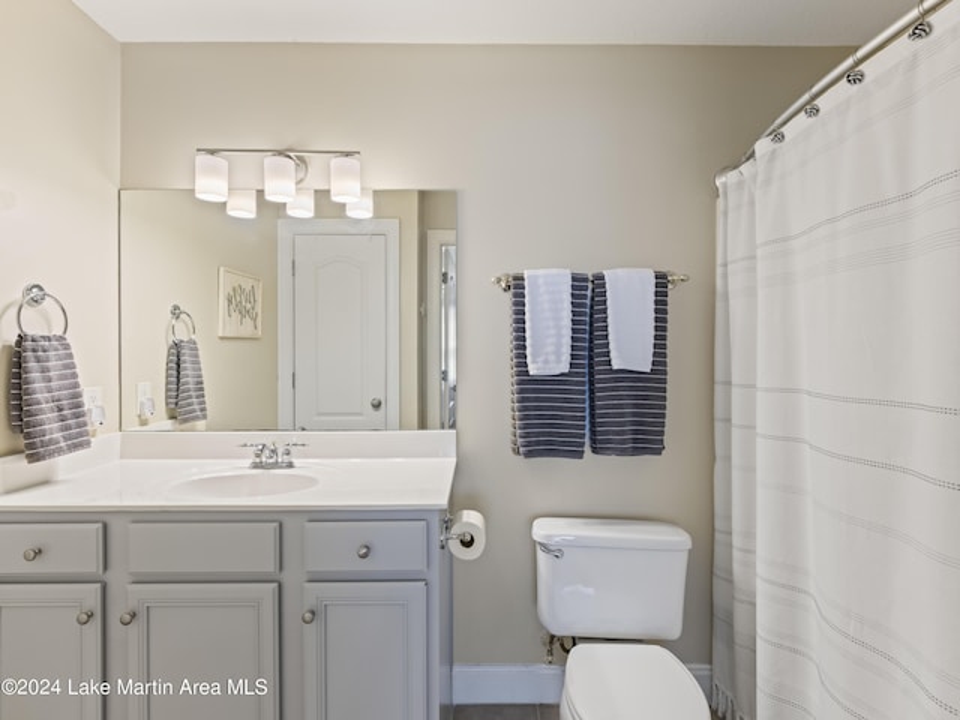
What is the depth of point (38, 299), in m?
1.57
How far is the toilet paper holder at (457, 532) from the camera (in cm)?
154.5
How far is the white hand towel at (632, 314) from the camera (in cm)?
182.0
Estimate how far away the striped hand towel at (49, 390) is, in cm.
153.0
